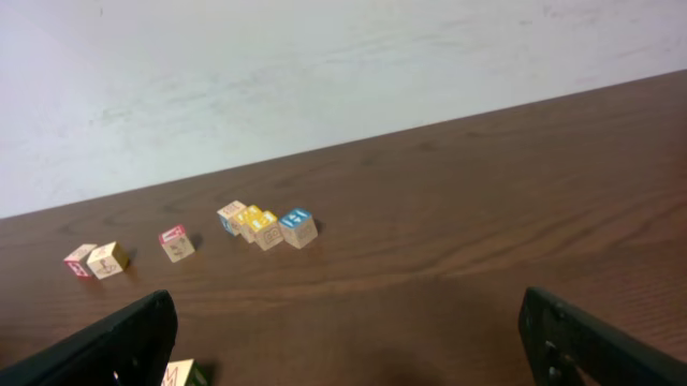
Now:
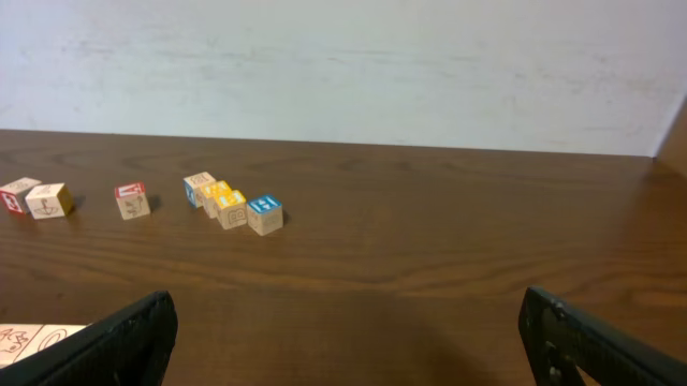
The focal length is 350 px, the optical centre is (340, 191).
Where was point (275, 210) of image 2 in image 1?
[306, 221]
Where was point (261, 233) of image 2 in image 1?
[298, 246]
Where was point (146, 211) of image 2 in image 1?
[191, 250]
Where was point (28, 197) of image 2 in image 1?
[89, 261]
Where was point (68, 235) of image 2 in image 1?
[129, 287]
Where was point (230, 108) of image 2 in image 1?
[246, 135]
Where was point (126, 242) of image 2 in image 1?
[178, 283]
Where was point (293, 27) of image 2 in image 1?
[284, 41]
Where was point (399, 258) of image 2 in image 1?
[438, 240]
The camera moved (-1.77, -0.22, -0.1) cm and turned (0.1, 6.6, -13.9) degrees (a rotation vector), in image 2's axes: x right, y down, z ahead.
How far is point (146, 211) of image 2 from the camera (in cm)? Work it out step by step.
Match in image 1: (191, 250)
Lens distortion: small
Corrected for the turn = (191, 250) rotated by (-0.1, -6.6, 13.9) degrees = (130, 209)
Disparity in x = 130 − 146 = -16 px
Pixels from centre = 130 − 340 = -210 px
Depth = (focal length × move right − pixels from centre × move ahead) / disparity = (350 × (-1.77) − (-210) × (-0.1)) / (-16) = (-619.5 − 21) / (-16) = -640.5 / (-16) = 40.0 cm
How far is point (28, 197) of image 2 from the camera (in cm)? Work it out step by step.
Match in image 1: (89, 261)
Lens distortion: small
Corrected for the turn = (89, 261) rotated by (-0.1, -6.6, 13.9) degrees = (11, 195)
Disparity in x = 11 − 28 = -17 px
Pixels from centre = 11 − 340 = -329 px
Depth = (focal length × move right − pixels from centre × move ahead) / disparity = (350 × (-1.77) − (-329) × (-0.1)) / (-17) = (-619.5 − 32.9) / (-17) = -652.4 / (-17) = 38.4 cm
